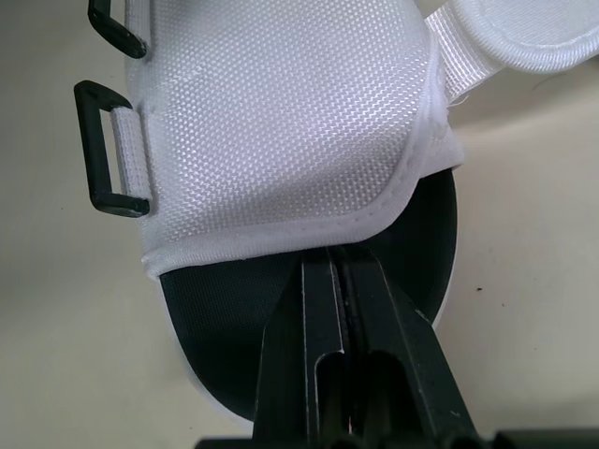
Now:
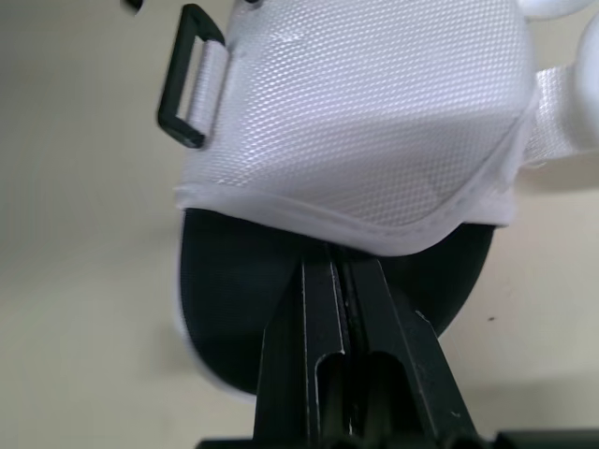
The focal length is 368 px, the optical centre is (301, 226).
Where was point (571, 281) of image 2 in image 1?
[559, 244]
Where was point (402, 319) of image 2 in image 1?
on the gripper
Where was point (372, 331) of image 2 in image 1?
on the gripper
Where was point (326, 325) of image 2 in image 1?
on the gripper
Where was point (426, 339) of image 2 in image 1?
on the gripper
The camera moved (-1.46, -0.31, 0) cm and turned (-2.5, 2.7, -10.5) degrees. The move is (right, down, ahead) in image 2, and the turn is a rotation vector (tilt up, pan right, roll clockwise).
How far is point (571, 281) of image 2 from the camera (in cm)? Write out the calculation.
In image 1: (559, 244)
Lens distortion: small
Corrected for the turn = (559, 244) rotated by (2.5, -2.7, 10.5) degrees = (527, 271)
Parallax in x = 527 - 571 = -44 px
Pixels from centre = 527 - 301 = 226 px
Depth = (focal length * move right - pixels from centre * move ahead) / parallax = (368 * (-1.46) - 226 * 0) / (-44) = (-537.28 - 0) / (-44) = -537.28 / (-44) = 12.2 cm
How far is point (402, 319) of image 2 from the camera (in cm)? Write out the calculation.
In image 1: it moves with the camera, so can't triangulate
Depth by eye ≈ 6.7 cm
